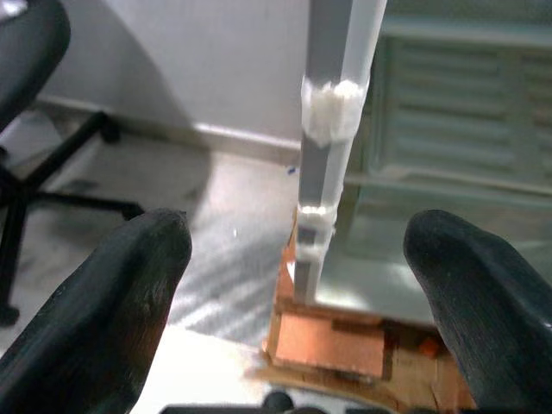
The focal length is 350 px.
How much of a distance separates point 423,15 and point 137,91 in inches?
30.80

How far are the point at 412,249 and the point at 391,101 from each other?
35.3cm

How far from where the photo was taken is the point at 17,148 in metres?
0.968

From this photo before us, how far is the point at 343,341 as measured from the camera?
0.668 meters

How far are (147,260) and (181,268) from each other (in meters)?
0.025

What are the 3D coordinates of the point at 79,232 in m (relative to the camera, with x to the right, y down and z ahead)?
(-0.491, 0.061, 0.862)

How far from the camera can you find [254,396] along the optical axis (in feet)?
2.245

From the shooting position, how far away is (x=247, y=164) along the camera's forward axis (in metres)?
0.949

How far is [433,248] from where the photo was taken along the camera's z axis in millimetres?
88

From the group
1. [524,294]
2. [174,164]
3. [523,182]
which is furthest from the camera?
[174,164]

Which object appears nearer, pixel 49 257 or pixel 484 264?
pixel 484 264

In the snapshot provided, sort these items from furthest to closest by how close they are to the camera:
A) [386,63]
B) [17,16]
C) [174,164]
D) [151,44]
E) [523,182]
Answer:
[174,164] > [151,44] > [17,16] > [386,63] > [523,182]

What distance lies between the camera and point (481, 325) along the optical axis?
0.226 feet

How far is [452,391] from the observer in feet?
2.014

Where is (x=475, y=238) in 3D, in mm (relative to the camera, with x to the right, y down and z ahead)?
(44, 7, 76)

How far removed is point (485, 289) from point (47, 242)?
99.7 centimetres

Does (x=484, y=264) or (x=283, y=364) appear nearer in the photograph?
(x=484, y=264)

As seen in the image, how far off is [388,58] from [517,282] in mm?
441

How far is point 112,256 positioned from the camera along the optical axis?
0.068m

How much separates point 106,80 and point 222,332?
66.3cm

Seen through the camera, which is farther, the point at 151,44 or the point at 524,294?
the point at 151,44

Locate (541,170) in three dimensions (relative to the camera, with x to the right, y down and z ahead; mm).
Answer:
(271, -39, 354)

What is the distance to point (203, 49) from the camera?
72.2 centimetres
